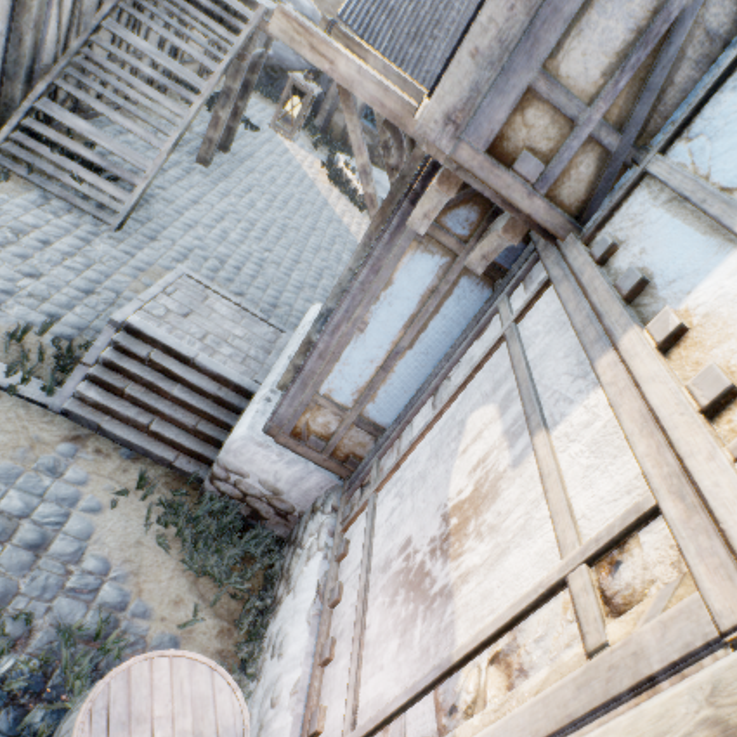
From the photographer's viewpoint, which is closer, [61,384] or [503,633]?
[503,633]

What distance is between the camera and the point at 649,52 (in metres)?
3.02

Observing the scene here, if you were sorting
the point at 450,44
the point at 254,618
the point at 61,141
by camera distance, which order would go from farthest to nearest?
the point at 450,44, the point at 61,141, the point at 254,618

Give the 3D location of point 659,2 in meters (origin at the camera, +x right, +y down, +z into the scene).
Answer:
(1.49, -1.83, 2.93)

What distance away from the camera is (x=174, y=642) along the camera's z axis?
14.5 feet

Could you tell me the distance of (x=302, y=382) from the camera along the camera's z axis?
16.4ft

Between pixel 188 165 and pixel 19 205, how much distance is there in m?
4.39

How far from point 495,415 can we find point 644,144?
1754 mm

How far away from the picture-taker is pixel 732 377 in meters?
1.78

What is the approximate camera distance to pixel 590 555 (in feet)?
6.19

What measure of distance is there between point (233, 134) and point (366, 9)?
23.7 feet

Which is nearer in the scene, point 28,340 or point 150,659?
point 150,659

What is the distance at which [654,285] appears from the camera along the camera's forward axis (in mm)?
2451

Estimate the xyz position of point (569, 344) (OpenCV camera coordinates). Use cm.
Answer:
(106, -12, 287)

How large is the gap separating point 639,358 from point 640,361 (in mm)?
26

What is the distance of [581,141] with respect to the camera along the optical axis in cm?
323

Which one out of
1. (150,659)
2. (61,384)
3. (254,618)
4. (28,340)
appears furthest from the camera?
(28,340)

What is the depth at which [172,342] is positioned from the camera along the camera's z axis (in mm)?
6102

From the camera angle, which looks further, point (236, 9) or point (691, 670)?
point (236, 9)

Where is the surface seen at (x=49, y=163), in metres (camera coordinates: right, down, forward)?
(-4.43, -2.79, 8.60)

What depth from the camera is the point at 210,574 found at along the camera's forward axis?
5001 millimetres

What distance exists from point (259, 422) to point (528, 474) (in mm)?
3361

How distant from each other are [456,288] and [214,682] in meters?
3.20
